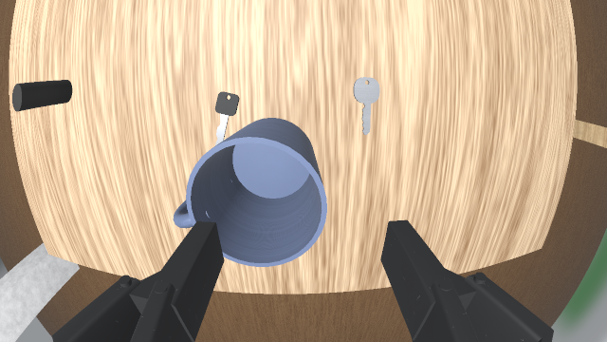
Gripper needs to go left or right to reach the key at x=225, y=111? left
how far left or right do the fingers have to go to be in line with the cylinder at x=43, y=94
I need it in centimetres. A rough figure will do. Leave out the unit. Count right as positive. -28
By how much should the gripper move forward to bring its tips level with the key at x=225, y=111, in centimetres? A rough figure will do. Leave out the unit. 13
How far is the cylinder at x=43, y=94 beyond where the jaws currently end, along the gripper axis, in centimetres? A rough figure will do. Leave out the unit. 8
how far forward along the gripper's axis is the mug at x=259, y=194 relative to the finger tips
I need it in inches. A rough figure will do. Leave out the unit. 5
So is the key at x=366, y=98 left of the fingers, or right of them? right
